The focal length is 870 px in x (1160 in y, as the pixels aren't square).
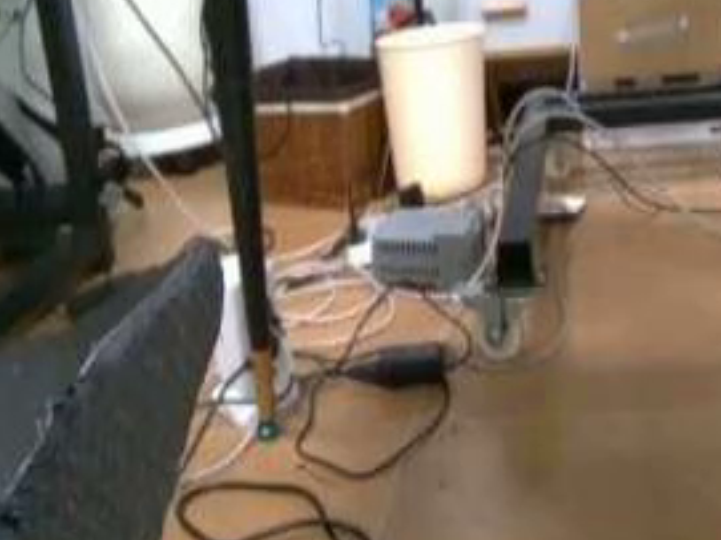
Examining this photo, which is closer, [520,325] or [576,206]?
[520,325]

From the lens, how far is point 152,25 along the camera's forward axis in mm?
2400

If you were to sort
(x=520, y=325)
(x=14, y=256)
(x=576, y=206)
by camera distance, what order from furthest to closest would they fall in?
(x=14, y=256), (x=576, y=206), (x=520, y=325)

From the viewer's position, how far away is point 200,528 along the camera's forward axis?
3.359 feet

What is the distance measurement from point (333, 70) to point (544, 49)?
556 mm

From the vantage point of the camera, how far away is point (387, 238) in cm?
152.0

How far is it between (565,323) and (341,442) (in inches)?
15.54

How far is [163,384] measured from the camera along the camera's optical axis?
0.312ft

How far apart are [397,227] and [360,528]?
64.8 centimetres

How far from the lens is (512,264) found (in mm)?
1169

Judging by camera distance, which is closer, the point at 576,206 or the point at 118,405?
the point at 118,405

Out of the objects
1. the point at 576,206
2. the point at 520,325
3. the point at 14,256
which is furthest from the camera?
the point at 14,256

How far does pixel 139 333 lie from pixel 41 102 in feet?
9.887

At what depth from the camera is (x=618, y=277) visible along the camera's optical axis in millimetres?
1410

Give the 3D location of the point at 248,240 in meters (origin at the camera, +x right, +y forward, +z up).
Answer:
(-0.128, 1.081, 0.027)

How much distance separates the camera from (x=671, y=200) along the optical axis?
5.540 feet

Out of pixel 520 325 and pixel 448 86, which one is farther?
pixel 448 86

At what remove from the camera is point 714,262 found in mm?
1403

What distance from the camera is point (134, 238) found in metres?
2.029

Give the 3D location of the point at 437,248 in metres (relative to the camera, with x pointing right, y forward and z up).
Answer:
(0.141, 1.488, 0.028)

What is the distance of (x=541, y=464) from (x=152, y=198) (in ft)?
5.006

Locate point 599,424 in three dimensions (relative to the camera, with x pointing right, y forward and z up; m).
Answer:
(0.304, 1.052, -0.146)

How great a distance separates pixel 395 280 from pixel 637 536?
2.356ft
